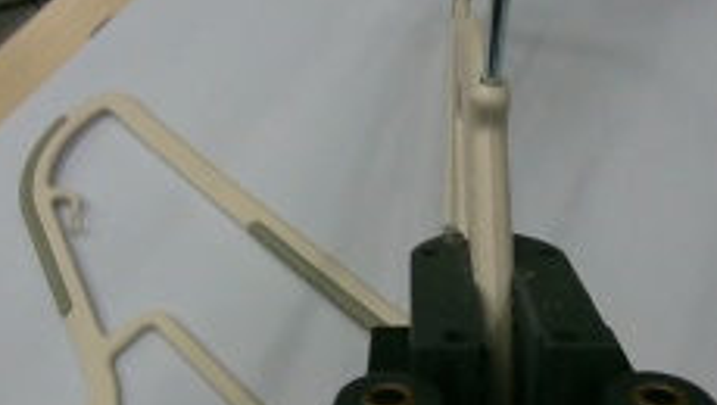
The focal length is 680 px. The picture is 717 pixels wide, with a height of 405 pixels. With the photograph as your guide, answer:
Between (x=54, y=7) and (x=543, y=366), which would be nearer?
(x=543, y=366)

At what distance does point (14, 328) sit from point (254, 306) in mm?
102

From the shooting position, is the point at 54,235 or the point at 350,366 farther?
the point at 54,235

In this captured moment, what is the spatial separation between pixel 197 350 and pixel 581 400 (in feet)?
0.657

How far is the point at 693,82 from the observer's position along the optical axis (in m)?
0.276

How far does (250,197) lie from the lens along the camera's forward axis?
0.297 meters

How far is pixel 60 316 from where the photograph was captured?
0.923 ft

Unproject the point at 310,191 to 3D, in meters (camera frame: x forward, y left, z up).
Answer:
(0.291, 0.020, 0.004)

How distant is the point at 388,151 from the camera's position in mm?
295

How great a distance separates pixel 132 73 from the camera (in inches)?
14.83

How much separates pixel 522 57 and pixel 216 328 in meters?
0.181

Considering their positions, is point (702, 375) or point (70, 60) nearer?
point (702, 375)

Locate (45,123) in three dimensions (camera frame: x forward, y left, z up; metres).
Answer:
(0.367, 0.159, 0.040)

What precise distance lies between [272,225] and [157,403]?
3.20 inches

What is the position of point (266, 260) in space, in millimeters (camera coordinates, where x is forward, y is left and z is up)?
(273, 36, -23)

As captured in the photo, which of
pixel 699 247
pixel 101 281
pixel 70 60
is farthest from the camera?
pixel 70 60

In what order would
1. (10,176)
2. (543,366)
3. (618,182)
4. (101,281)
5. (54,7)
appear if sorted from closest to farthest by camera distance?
(543,366), (618,182), (101,281), (10,176), (54,7)

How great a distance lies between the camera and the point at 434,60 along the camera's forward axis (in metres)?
0.324

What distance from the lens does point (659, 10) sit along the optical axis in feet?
1.012

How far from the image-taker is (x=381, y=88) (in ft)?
1.053

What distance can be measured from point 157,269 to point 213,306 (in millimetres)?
35

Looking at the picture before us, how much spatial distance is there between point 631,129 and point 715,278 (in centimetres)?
7.6

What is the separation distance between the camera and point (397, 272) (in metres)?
0.254
